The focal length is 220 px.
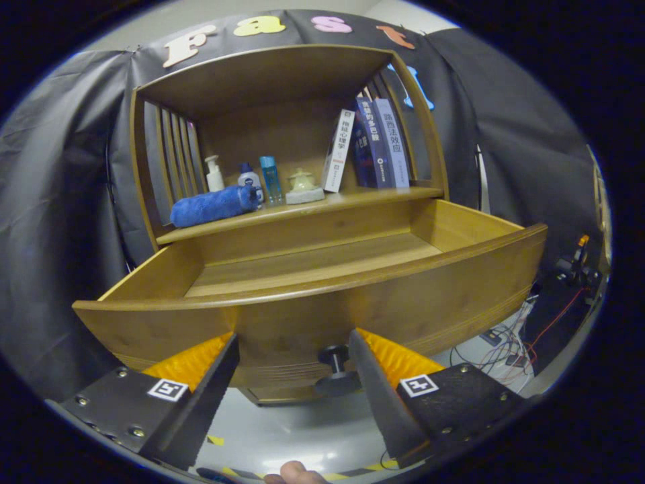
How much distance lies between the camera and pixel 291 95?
52.8 centimetres

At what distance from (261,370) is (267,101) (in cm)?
75.0

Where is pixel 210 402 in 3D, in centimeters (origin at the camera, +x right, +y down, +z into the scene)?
(-4.8, 8.5, 6.4)

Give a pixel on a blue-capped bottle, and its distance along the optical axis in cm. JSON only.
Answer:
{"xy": [249, 176], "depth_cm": 55.7}

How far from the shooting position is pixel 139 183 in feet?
0.890

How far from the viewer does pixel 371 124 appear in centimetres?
43.2

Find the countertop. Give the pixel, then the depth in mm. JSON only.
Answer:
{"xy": [297, 212], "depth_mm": 335}

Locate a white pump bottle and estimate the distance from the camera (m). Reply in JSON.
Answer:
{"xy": [213, 174], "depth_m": 0.526}

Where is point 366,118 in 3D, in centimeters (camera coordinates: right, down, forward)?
(11.1, -32.6, 42.7)

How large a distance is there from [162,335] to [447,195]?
1.536ft

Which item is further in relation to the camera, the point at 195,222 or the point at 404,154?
the point at 404,154

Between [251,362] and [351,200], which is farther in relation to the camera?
[351,200]

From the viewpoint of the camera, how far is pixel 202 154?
1.854ft

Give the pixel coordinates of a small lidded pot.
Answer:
[302, 183]

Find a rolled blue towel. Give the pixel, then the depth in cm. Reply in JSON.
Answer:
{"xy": [212, 205], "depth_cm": 35.9}

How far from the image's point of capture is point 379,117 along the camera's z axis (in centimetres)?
40.9

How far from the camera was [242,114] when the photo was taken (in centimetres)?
55.5

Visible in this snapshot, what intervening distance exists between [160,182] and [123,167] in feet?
0.593

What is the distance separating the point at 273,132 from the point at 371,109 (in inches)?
12.64

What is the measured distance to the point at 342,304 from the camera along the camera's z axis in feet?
0.443

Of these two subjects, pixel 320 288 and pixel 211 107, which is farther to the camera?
pixel 211 107

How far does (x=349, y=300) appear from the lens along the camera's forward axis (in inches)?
5.31
